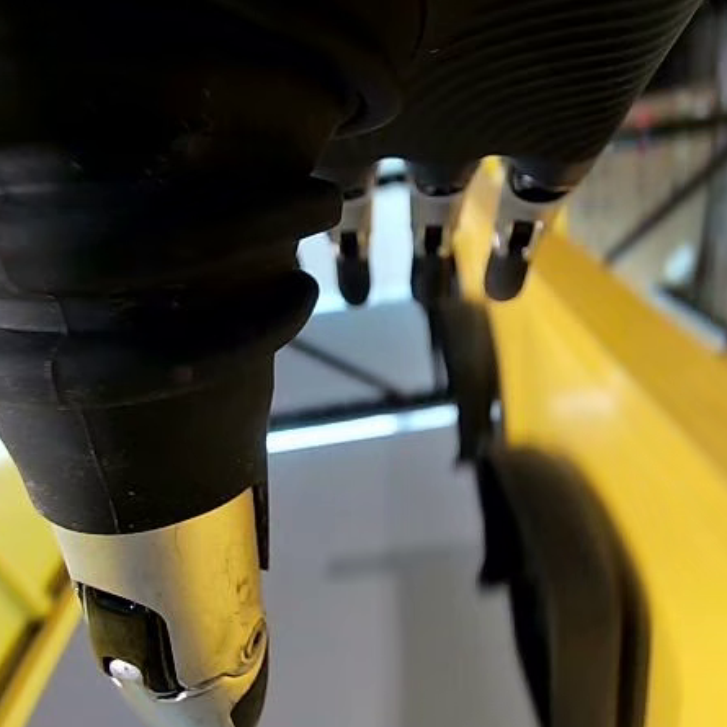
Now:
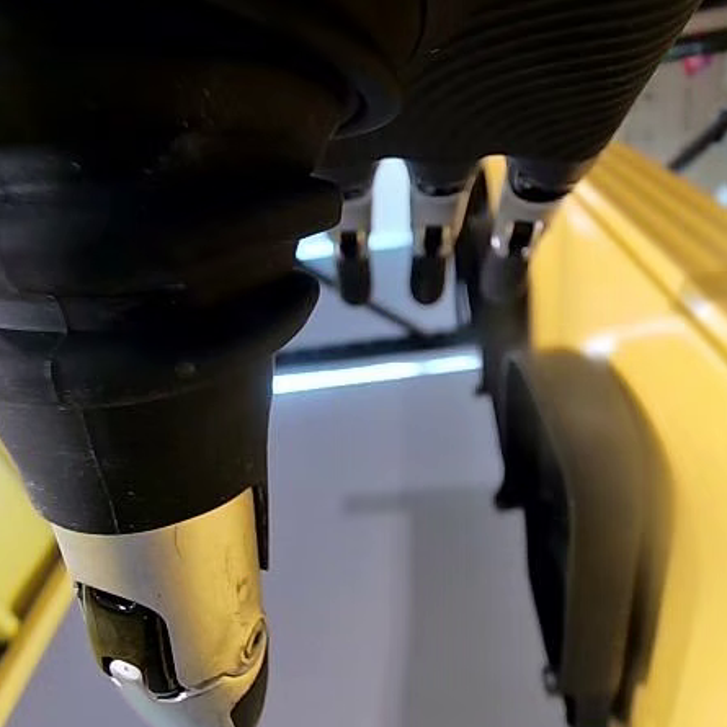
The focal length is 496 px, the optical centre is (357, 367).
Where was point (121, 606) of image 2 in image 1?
on the gripper
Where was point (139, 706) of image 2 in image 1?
on the gripper
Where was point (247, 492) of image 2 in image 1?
on the gripper
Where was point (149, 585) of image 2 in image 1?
on the gripper
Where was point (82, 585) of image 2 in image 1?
on the gripper
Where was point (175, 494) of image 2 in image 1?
on the gripper
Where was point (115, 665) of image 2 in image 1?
on the gripper
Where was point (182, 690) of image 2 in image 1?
on the gripper
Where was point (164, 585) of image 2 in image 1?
on the gripper
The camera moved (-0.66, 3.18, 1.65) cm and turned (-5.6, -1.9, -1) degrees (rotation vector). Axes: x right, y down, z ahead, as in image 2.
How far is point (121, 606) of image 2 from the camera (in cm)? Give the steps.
Same point in image 1: it moves with the camera, so can't triangulate
Depth ≈ 7.6 cm
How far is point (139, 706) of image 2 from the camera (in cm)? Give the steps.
Same point in image 1: it moves with the camera, so can't triangulate
Depth ≈ 8.7 cm
